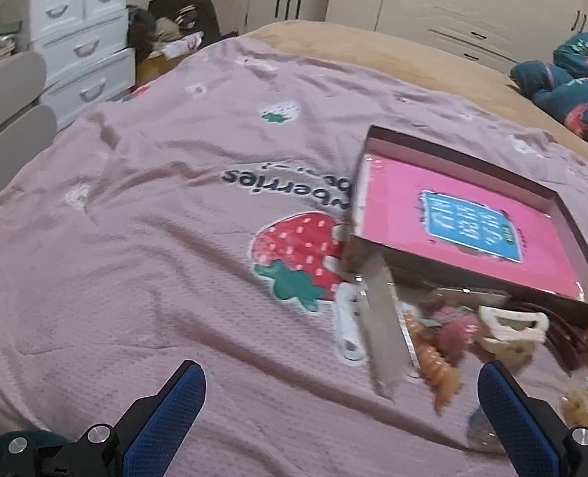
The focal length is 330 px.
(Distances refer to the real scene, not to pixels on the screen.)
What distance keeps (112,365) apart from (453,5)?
2.87 m

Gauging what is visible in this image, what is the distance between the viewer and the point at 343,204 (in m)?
0.34

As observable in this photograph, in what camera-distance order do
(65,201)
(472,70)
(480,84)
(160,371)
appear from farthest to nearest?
(472,70), (480,84), (65,201), (160,371)

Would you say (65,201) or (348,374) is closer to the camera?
(348,374)

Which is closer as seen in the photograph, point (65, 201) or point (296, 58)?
point (65, 201)

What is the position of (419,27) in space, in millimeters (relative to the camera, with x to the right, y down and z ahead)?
(902, -1692, 2113)

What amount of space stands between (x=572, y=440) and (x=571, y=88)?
56.86 inches

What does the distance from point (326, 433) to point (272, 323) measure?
8.3 cm

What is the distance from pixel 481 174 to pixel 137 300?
0.44m

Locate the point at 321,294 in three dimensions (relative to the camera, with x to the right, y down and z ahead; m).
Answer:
(0.021, 0.042, 0.251)

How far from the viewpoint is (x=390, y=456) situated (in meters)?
0.17

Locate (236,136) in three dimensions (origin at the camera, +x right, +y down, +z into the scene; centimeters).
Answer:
(-7.3, -12.7, 40.2)

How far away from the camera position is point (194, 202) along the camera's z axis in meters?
0.32

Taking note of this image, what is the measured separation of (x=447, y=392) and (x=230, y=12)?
359.5 centimetres

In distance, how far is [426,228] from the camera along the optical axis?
0.33 m

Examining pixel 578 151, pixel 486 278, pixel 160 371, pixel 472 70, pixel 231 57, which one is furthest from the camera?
pixel 472 70

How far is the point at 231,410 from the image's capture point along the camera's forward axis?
0.18 m

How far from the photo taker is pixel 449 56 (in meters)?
1.33

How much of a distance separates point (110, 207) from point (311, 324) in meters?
0.23

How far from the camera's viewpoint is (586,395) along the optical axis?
17.1 centimetres

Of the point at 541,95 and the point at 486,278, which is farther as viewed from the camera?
the point at 541,95

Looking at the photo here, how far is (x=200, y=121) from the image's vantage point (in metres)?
0.42

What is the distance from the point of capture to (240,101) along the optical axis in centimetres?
48.1
